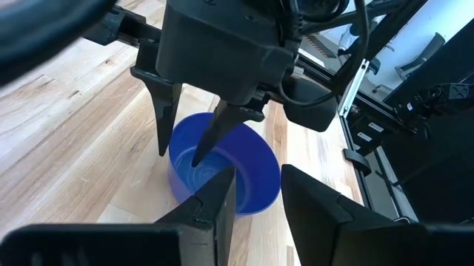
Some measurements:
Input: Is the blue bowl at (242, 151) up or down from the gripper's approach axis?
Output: down
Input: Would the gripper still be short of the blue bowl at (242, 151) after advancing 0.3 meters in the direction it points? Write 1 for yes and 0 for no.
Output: 0
